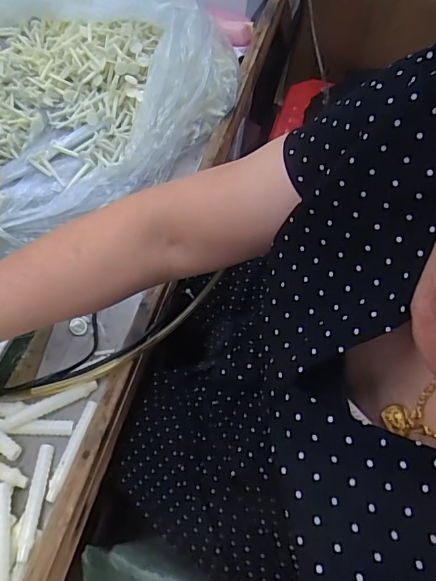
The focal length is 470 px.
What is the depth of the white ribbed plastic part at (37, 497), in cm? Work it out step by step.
Endpoints: (48, 444), (18, 564)
Physical size ≈ 11.4 cm
Apparent size = √((48 − 18)² + (564 − 444)²) = 124 px
Depth = focal length × physical size ÷ apparent size = 470 × 11.4 ÷ 124 = 43.2 cm
